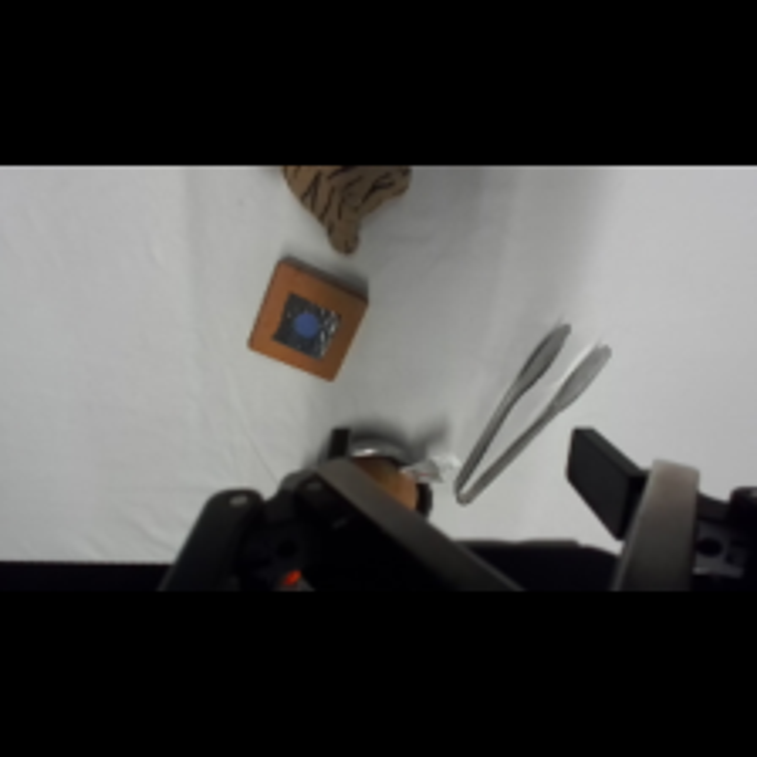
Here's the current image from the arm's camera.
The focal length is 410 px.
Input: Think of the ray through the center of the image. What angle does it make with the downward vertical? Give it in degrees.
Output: 21°
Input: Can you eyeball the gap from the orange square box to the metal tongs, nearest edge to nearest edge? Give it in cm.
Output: 18.6 centimetres
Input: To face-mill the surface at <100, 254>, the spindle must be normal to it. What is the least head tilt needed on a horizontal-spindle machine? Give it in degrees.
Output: 90°
